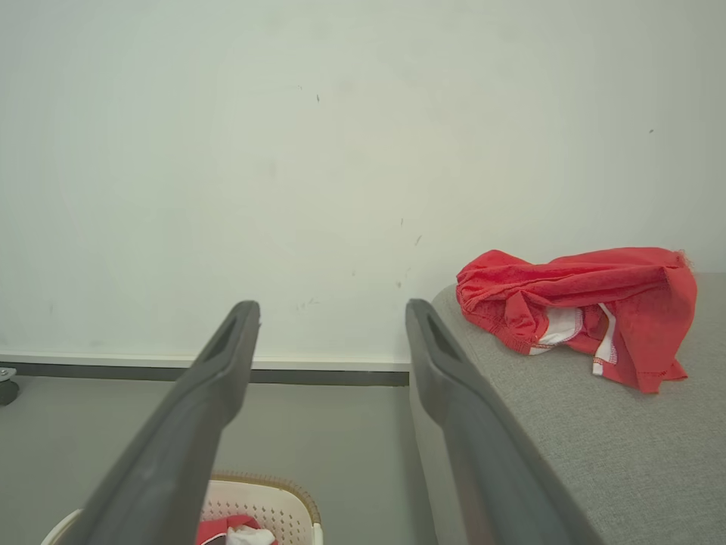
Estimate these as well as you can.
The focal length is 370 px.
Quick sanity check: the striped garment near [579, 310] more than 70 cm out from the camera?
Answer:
No
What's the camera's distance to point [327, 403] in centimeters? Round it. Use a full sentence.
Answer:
The camera sees point [327, 403] at a depth of 76 cm.
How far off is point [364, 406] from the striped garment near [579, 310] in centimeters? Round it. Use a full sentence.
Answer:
The distance of the striped garment near [579, 310] from point [364, 406] is about 49 cm.
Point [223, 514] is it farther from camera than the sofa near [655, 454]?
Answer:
Yes
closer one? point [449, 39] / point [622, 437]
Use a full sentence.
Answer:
Between point [449, 39] and point [622, 437], the one more in the foreground is point [622, 437].
